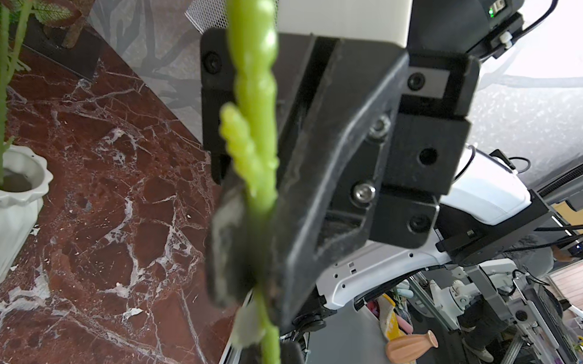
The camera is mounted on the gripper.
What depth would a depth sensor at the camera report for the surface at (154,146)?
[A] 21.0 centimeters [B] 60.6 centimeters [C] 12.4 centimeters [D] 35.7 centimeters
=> B
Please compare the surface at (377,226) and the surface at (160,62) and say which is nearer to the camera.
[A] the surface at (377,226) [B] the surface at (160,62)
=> A
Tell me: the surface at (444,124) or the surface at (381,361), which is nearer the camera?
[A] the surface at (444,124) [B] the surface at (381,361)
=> A
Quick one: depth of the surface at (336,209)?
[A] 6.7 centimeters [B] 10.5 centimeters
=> B
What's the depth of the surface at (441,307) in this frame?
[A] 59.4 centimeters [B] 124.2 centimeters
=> B
